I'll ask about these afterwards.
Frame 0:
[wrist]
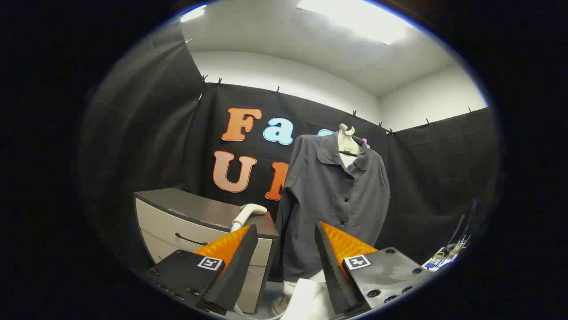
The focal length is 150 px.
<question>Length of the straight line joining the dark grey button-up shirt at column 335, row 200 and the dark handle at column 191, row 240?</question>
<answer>55 cm</answer>
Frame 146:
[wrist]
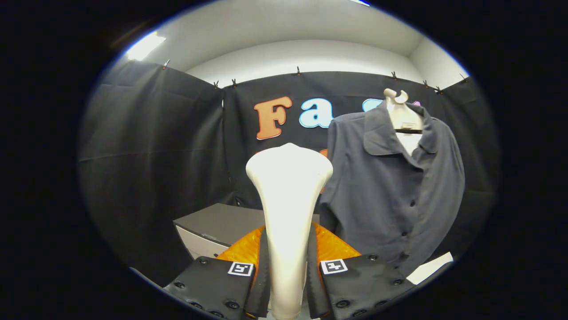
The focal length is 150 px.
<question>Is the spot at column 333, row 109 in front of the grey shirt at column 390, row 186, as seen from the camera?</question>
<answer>No</answer>
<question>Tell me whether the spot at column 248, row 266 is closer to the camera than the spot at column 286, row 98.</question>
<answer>Yes</answer>
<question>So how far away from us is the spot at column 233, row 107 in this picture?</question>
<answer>110 cm</answer>
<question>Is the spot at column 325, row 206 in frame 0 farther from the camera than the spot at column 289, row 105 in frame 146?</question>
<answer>No</answer>
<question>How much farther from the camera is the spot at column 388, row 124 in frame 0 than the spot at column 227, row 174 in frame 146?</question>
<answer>81 cm</answer>
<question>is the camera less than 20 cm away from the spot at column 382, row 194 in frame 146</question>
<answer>No</answer>
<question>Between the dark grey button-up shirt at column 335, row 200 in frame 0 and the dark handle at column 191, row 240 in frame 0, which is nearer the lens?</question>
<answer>The dark handle</answer>
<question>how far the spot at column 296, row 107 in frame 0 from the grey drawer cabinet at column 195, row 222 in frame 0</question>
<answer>130 cm</answer>
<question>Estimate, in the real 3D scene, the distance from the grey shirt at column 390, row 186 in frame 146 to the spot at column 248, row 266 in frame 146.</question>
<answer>35 cm</answer>
